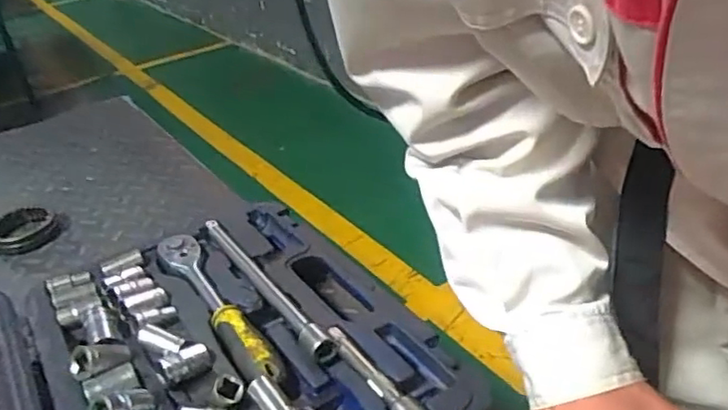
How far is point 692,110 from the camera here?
0.213 meters

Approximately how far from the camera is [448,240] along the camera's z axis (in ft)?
1.429

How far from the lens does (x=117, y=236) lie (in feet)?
2.324

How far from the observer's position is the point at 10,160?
84.4cm

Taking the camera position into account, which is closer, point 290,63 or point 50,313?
point 50,313

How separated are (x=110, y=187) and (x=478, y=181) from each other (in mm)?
553

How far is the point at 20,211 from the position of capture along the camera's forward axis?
0.728 metres

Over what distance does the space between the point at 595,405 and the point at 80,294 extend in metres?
0.434

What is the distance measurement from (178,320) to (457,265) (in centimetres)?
24.8

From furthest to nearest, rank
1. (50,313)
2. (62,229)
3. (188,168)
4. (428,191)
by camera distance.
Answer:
(188,168) > (62,229) > (50,313) > (428,191)

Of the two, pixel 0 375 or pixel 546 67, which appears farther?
pixel 0 375

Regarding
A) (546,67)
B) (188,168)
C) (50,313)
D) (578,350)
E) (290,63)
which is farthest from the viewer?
(290,63)

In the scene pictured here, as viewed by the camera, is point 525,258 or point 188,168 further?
point 188,168

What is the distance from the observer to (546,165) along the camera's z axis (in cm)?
40.0

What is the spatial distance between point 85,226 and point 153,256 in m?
0.179

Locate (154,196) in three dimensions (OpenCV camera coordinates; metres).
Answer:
(-0.263, -0.009, 0.777)

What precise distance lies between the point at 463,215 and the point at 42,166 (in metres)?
0.656

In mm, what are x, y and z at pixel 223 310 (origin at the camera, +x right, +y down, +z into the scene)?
(-119, 89, 514)

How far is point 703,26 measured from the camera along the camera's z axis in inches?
7.67

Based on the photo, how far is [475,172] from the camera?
16.41 inches

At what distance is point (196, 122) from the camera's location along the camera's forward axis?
242.6 centimetres

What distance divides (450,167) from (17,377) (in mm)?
359

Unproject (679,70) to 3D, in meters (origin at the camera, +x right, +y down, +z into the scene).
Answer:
(0.100, -0.042, 0.206)
